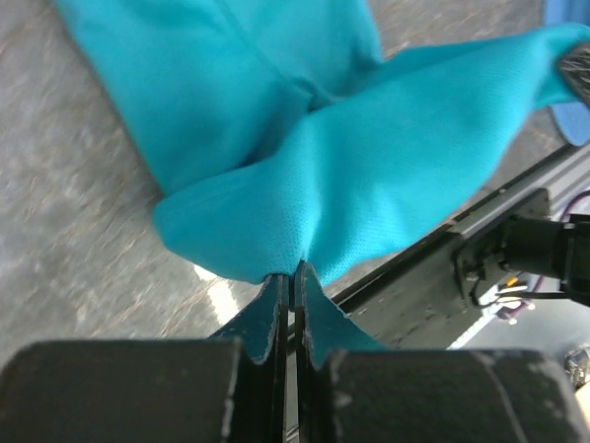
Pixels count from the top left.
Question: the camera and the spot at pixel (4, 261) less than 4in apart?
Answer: no

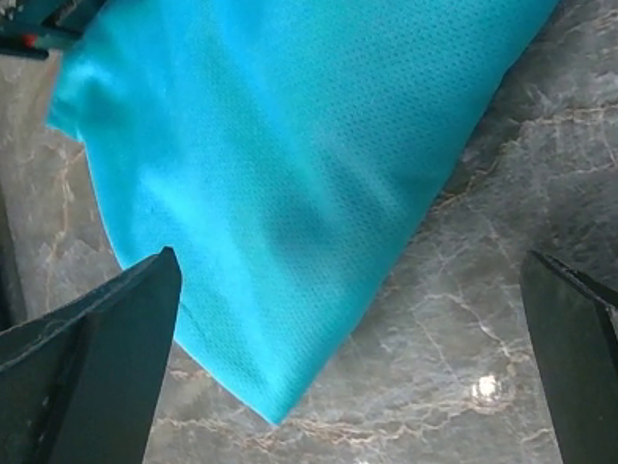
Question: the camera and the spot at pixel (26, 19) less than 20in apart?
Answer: yes

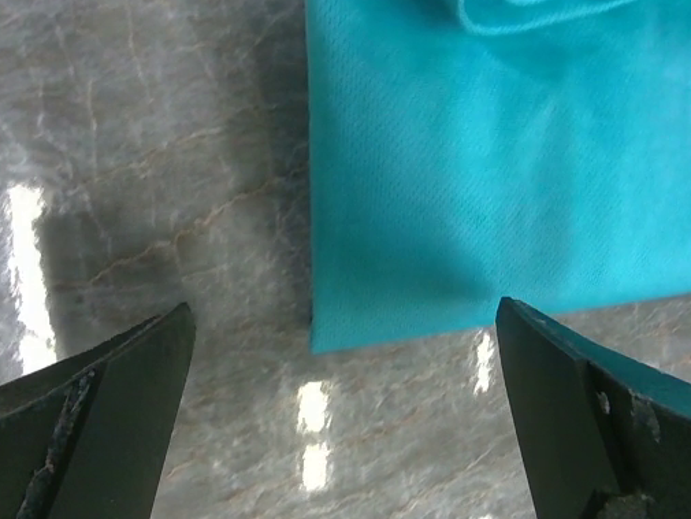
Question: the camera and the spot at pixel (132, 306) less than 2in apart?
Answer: no

